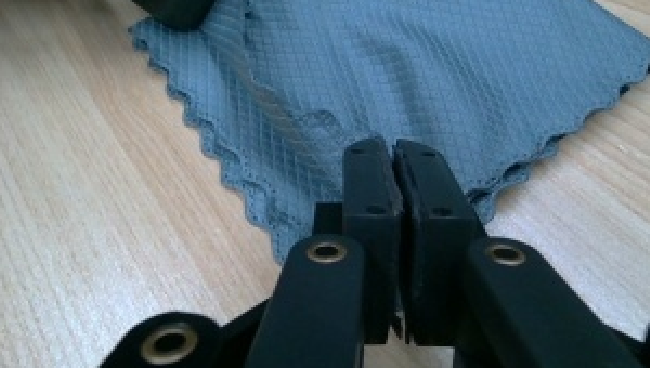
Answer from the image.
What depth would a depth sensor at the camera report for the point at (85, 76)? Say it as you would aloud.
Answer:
one hundred fifty-six millimetres
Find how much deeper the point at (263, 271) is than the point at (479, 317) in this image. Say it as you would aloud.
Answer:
fifty-two millimetres
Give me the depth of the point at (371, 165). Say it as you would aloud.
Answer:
eighty-seven millimetres
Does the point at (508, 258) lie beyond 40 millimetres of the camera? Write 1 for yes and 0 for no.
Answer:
1
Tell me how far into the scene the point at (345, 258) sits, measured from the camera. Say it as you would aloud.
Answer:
sixty-seven millimetres
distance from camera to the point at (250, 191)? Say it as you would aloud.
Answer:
one hundred twenty-five millimetres
